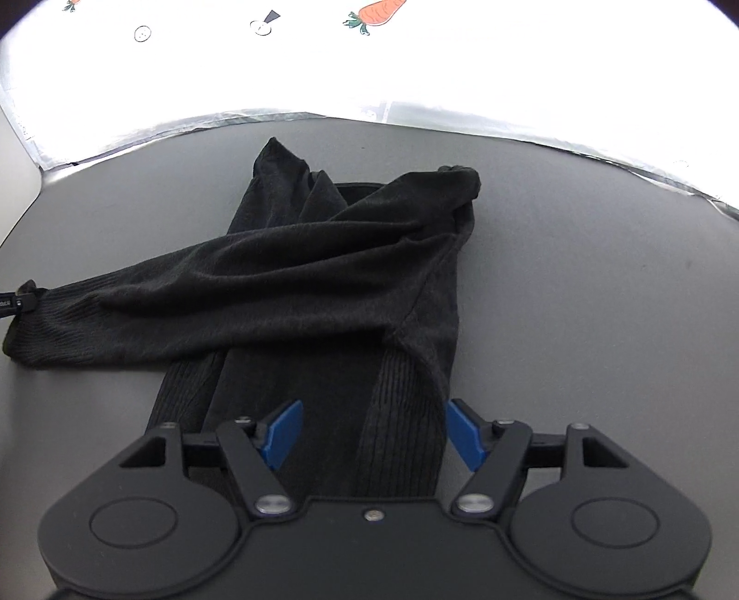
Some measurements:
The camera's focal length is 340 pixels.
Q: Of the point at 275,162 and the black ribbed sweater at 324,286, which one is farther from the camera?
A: The point at 275,162 sits farther back.
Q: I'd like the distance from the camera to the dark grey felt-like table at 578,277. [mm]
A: The dark grey felt-like table at 578,277 sits about 248 mm away.
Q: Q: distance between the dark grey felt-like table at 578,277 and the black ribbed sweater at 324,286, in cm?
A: That's roughly 20.4 cm.
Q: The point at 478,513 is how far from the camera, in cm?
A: Roughly 5.3 cm.
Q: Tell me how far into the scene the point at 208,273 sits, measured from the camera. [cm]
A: Its depth is about 20.1 cm.
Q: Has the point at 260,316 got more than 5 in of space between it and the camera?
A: yes
